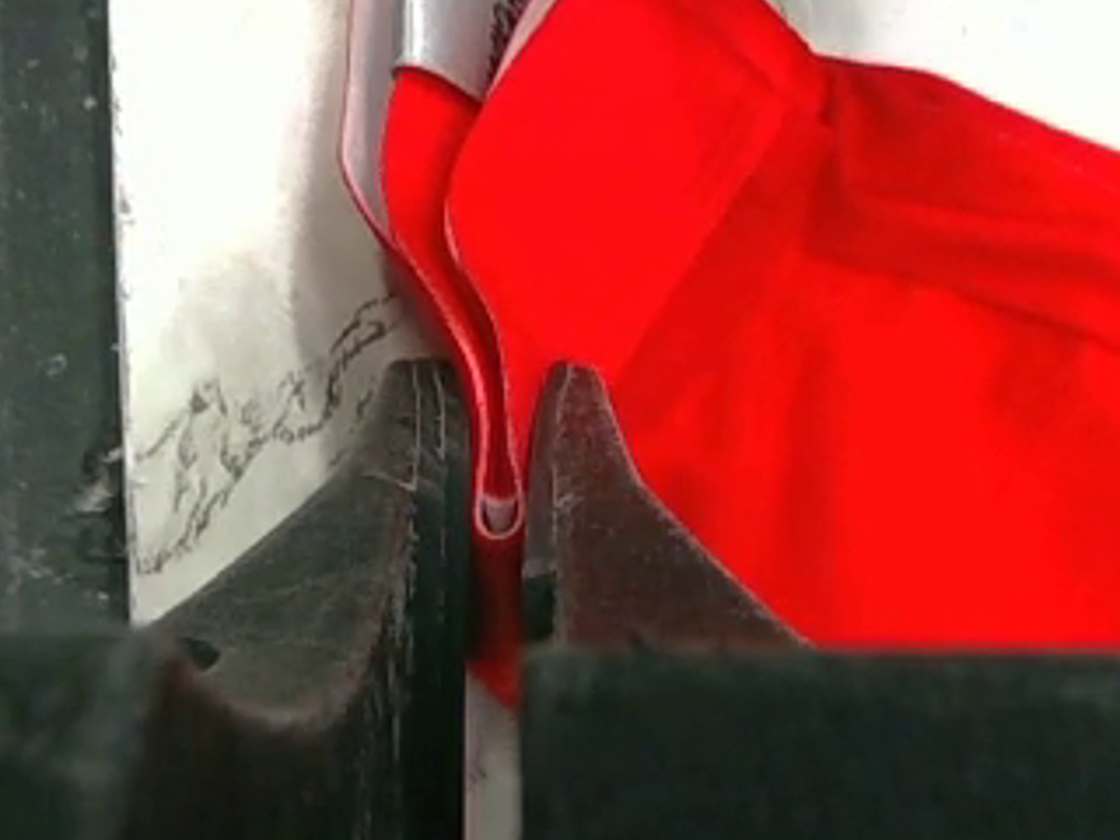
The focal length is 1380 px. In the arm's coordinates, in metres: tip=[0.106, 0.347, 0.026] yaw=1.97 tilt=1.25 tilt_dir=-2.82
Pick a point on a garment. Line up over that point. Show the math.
Garment: pixel (932, 362)
Going straight down, the gripper lands at: (488, 438)
Offset right in the picture ~ 0.055 m
Offset up in the picture ~ 0.009 m
Picture right, in the arm's axes = (cos(yaw), sin(yaw)) = (cos(1.97), sin(1.97)) = (-0.389, 0.921)
Picture up, in the arm's axes = (-sin(yaw), cos(yaw)) = (-0.921, -0.389)
Move = offset right * picture right + offset up * picture up = 0.055 * (-0.389, 0.921) + 0.009 * (-0.921, -0.389) = (-0.030, 0.047) m
Goal = tip + move = (0.106, 0.347) + (-0.030, 0.047) = (0.076, 0.394) m
Length of the move = sqrt((-0.030)**2 + 0.047**2) = 0.056 m
Lined up before moving (within 0.02 m)? 0.056 >= 0.02, so no
